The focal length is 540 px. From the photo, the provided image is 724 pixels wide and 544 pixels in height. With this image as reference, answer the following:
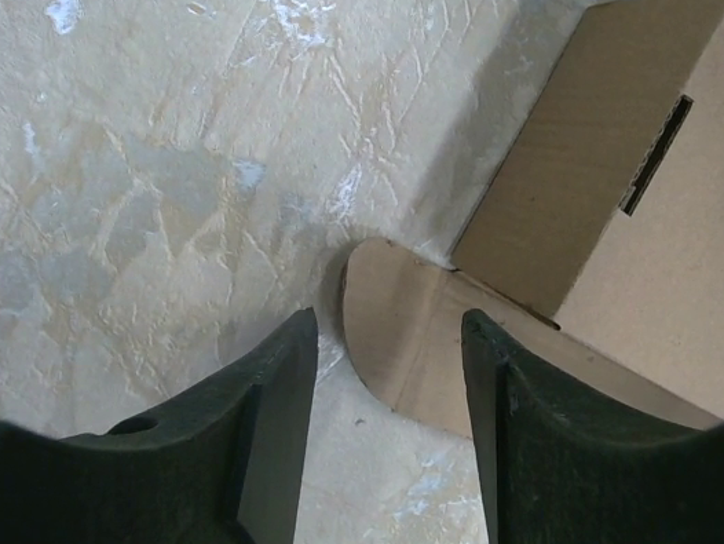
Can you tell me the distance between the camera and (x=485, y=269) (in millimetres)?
152

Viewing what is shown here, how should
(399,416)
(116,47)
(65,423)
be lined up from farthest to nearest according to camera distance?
(399,416) > (65,423) > (116,47)

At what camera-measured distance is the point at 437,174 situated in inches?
6.42

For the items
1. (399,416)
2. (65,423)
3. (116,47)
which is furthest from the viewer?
(399,416)

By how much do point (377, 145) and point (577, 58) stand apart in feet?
0.204

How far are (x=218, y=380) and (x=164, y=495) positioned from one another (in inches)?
1.62

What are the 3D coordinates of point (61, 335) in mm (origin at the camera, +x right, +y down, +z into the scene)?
(-78, 16, 143)

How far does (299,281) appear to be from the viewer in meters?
0.159

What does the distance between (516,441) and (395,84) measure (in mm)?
104

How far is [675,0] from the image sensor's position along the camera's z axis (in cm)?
12.7

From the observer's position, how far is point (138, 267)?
0.471ft

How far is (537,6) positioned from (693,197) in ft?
0.243

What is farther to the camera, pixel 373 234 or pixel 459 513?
pixel 459 513

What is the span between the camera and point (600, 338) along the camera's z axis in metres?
0.131

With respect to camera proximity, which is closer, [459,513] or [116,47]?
[116,47]

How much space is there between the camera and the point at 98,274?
141 millimetres

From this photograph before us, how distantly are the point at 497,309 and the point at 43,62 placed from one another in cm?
14.2

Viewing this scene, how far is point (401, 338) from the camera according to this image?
0.171 m

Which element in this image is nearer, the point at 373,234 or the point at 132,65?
the point at 132,65

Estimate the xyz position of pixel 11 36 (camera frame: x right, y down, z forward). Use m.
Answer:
(-0.077, -0.052, 0.121)

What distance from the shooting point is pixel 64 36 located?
12.4 cm

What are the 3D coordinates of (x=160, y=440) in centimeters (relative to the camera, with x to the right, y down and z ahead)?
(-2.3, 2.0, 6.4)

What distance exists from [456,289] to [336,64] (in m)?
0.077
